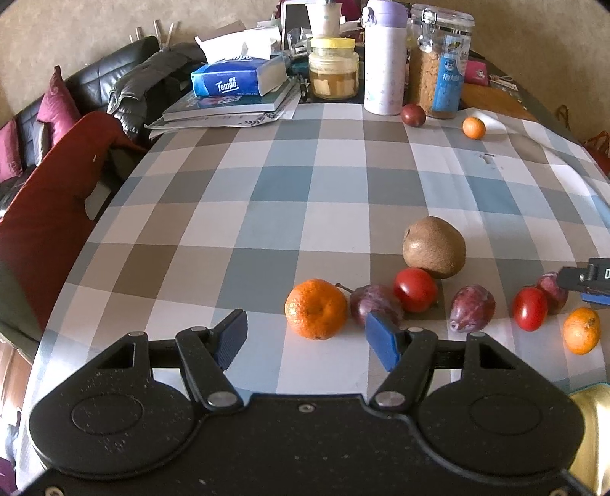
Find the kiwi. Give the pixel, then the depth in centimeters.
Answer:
[434, 246], 19.6 centimeters

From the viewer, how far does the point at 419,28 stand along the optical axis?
28.8cm

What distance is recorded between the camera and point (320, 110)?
1.402 ft

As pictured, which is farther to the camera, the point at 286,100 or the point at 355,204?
the point at 286,100

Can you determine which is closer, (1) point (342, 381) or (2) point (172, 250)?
(1) point (342, 381)

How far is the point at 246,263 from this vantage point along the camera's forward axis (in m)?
0.252

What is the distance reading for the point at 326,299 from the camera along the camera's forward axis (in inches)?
7.38

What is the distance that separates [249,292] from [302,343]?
0.209 feet

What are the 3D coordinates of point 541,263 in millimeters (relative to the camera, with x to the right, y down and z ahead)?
(242, 15, 221)

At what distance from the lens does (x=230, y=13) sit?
1.079 metres

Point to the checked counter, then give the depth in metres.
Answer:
(266, 214), 0.287 metres

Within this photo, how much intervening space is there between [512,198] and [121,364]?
1.264 ft

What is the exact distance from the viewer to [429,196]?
0.286 m

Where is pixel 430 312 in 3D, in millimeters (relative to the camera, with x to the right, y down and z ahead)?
(97, 51, 207)

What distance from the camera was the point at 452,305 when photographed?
190 millimetres

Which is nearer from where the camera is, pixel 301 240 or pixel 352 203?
pixel 301 240

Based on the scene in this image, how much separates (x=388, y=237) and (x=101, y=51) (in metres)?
2.152

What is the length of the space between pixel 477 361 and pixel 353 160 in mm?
301

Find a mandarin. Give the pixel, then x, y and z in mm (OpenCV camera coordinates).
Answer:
[315,309], at (6, 40, 185)

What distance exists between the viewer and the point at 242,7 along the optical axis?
105.0cm
